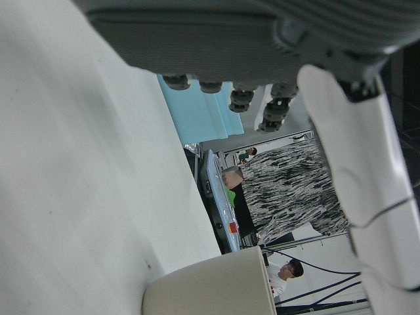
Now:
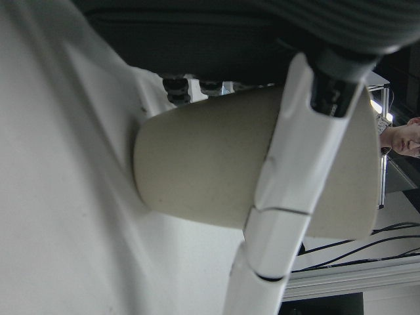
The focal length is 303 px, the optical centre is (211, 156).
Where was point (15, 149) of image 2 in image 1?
out of view
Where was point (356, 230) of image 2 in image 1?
out of view
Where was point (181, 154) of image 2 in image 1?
out of view
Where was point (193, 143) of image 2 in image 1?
out of view
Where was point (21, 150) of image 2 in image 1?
out of view
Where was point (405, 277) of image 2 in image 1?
out of view
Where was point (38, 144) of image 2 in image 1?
out of view
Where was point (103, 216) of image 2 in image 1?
out of view
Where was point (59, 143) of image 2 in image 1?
out of view
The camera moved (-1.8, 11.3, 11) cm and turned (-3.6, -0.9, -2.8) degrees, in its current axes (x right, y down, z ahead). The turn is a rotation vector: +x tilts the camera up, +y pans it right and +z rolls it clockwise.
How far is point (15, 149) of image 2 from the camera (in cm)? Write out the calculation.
In image 1: out of view, so can't triangulate
Depth ≈ 8.2 cm
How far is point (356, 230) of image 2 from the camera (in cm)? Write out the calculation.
In image 1: out of view, so can't triangulate
Depth ≈ 10.4 cm
